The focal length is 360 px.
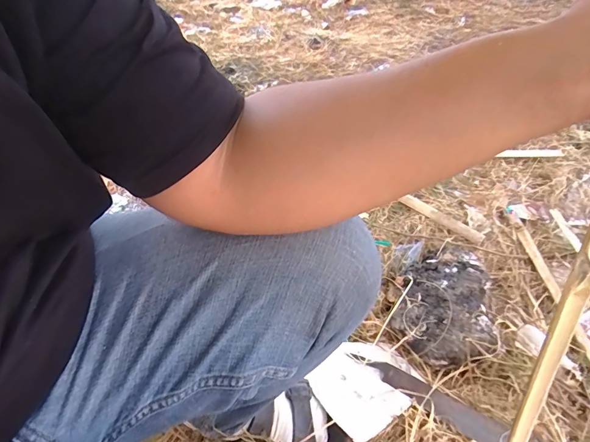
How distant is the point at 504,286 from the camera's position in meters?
0.754

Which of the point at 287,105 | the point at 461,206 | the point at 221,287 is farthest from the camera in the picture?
the point at 461,206

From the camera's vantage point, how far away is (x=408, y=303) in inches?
25.57

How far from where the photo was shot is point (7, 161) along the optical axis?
184mm

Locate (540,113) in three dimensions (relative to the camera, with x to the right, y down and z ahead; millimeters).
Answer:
(139, -61, 207)

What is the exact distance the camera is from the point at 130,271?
30.2 centimetres

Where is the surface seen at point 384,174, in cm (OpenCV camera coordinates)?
(5.5, -2.9, 22.3)

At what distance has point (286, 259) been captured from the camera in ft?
0.901

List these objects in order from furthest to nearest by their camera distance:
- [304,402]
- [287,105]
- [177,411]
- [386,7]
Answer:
[386,7] > [304,402] > [177,411] > [287,105]

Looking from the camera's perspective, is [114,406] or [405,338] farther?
[405,338]

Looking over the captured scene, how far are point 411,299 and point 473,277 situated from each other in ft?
0.389

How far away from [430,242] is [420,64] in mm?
629

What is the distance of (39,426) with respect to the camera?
250mm

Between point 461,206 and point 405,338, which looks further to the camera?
point 461,206

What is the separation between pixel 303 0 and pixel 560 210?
1.838 metres

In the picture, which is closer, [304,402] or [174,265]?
[174,265]

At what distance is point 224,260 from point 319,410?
386mm

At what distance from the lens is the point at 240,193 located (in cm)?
25.4

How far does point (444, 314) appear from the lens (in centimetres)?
62.9

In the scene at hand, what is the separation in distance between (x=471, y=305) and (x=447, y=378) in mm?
131

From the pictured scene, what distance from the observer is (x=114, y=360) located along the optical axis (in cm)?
27.8

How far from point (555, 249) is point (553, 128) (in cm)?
76.6

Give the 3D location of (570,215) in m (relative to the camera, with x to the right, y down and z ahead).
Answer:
(0.668, -0.012, 0.890)
